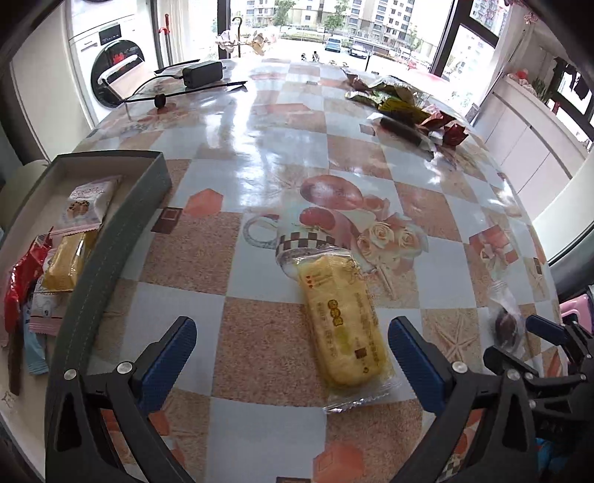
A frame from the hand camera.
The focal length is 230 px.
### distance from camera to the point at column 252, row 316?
~130 mm

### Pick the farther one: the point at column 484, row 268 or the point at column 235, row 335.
the point at column 484, row 268

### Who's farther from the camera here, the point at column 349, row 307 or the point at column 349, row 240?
the point at column 349, row 240

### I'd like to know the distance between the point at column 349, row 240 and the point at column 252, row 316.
~85 mm

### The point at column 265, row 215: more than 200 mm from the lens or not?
no

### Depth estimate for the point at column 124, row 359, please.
~105 mm

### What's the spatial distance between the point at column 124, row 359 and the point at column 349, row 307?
~145 mm

